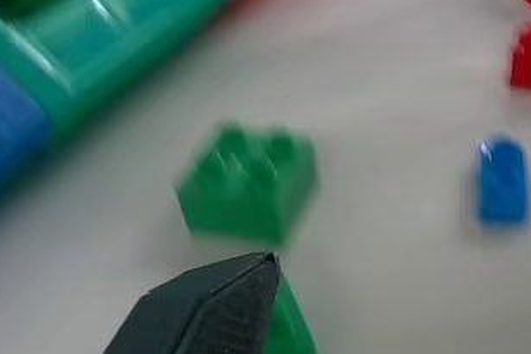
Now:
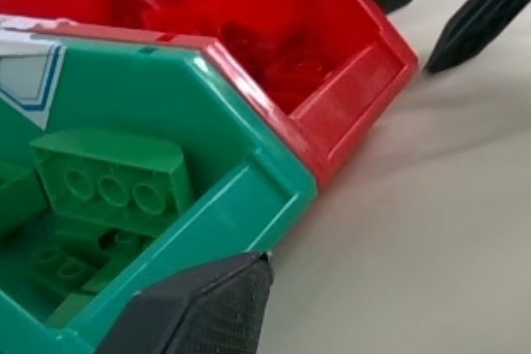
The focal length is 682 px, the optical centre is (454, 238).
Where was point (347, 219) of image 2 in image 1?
[288, 11]
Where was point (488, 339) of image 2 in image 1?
[398, 95]
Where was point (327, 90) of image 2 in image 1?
out of view
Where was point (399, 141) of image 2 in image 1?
out of view
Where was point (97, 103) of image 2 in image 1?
out of view
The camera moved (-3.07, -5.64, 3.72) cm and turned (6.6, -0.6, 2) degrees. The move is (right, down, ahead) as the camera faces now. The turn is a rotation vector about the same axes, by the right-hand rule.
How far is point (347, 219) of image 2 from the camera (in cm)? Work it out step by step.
Same point in image 1: (288, 11)
Lens distortion: small
Corrected for the turn = (288, 11) rotated by (-6.6, 0.6, -2) degrees = (294, 101)
Parallax in y = 101 - 219 = -118 px
Pixels from centre = 101 - 238 = -137 px
Depth = (focal length * move down - pixels from centre * move ahead) / parallax = (682 * (-5.64) - (-137) * 3.72) / (-118) = (-3846.48 - (-509.64)) / (-118) = -3336.84 / (-118) = 28.3 cm
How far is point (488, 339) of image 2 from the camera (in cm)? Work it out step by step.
Same point in image 1: (398, 95)
Lens distortion: small
Corrected for the turn = (398, 95) rotated by (-6.6, 0.6, -2) degrees = (403, 177)
Parallax in y = 177 - 339 = -162 px
Pixels from centre = 177 - 238 = -61 px
Depth = (focal length * move down - pixels from centre * move ahead) / parallax = (682 * (-5.64) - (-61) * 3.72) / (-162) = (-3846.48 - (-226.92)) / (-162) = -3619.56 / (-162) = 22.3 cm
